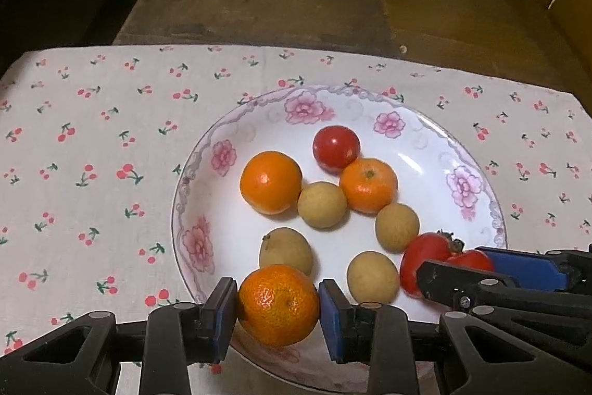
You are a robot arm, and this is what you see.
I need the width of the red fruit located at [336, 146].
2.8 cm
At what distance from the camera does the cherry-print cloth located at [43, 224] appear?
21.1 cm
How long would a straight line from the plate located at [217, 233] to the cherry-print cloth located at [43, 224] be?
11.4 cm
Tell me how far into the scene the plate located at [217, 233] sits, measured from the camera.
20.8 cm
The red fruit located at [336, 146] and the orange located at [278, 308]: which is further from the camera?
The red fruit
